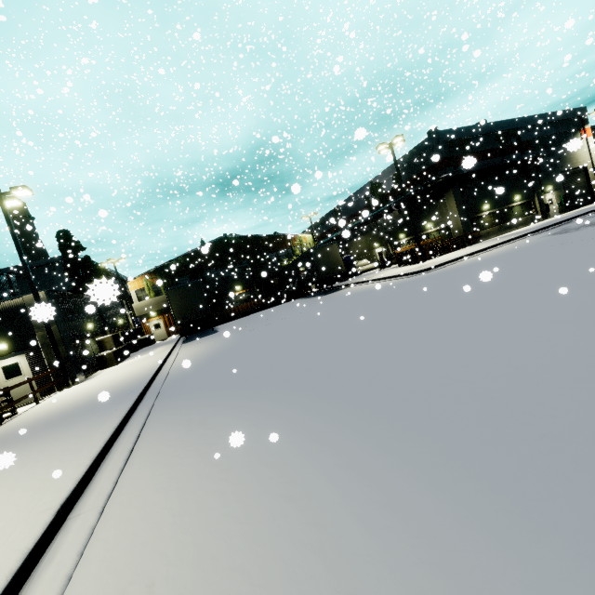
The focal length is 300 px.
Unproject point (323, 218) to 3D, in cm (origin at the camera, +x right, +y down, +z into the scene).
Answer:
(459, -1376, 5150)

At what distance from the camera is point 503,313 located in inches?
248

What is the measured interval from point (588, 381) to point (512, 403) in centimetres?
83

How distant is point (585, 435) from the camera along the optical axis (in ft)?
8.23

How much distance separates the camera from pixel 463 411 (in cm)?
336

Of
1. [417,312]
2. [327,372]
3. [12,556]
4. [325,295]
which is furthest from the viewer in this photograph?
[325,295]

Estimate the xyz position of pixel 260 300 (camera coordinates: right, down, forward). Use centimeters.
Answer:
(-485, 43, 3928)

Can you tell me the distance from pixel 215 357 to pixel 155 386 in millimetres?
2723

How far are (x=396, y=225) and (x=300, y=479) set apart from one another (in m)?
36.6

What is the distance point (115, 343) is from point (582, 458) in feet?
74.1

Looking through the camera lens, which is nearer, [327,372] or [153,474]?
[153,474]

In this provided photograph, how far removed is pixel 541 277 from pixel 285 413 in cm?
831

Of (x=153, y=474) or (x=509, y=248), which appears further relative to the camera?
(x=509, y=248)

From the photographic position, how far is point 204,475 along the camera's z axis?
370 centimetres

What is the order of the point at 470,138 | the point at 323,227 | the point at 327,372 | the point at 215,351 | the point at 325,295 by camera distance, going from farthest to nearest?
the point at 323,227 > the point at 470,138 > the point at 325,295 > the point at 215,351 > the point at 327,372

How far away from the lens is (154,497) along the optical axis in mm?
3555

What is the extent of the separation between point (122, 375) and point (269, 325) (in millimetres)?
7373

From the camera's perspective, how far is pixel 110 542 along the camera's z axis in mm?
3010

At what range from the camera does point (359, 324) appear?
9.63 m

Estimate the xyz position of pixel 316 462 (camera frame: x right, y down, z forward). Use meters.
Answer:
(0.21, 1.81, 3.26)

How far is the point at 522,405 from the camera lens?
3158 mm

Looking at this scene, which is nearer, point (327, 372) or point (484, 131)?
point (327, 372)

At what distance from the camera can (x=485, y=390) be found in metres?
3.63
